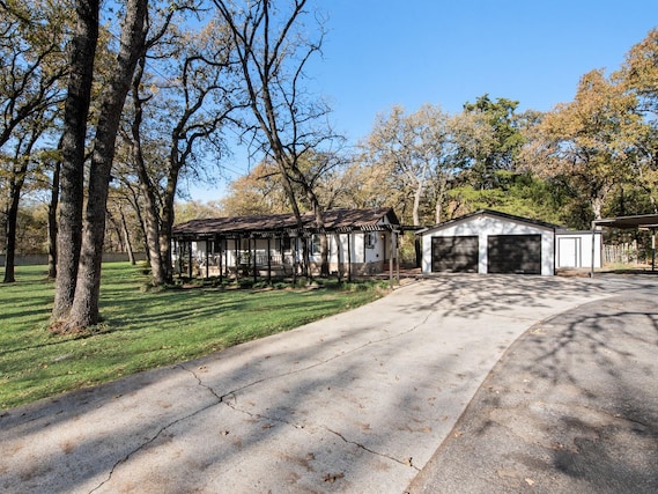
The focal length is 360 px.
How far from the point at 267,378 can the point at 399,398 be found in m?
1.51

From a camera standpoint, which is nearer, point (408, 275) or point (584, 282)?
point (584, 282)

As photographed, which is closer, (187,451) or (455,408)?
(187,451)

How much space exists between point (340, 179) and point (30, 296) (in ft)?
75.4

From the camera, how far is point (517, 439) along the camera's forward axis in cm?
282

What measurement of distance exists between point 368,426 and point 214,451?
1232 mm

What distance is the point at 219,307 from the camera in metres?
9.56

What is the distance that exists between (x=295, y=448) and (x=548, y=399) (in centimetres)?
255

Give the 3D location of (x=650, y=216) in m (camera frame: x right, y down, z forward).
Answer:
(11.46, -1.07, 12.83)

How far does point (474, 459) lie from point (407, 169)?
1101 inches

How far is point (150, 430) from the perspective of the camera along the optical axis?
2924 mm

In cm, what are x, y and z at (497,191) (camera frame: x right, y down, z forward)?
(1345, -442, 2856)

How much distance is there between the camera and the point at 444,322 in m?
7.05

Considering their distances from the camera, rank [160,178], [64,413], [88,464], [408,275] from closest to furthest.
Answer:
[88,464] → [64,413] → [408,275] → [160,178]

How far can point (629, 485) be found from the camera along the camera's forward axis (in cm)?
225

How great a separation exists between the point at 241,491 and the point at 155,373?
8.69 feet

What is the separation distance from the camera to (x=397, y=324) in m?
6.91

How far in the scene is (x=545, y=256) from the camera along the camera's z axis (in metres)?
17.2

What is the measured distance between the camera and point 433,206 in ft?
109

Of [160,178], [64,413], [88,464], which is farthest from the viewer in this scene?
[160,178]

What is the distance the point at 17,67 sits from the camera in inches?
523

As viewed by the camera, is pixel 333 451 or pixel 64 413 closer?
pixel 333 451

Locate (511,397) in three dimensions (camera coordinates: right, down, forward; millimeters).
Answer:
(1828, 1504, 3589)
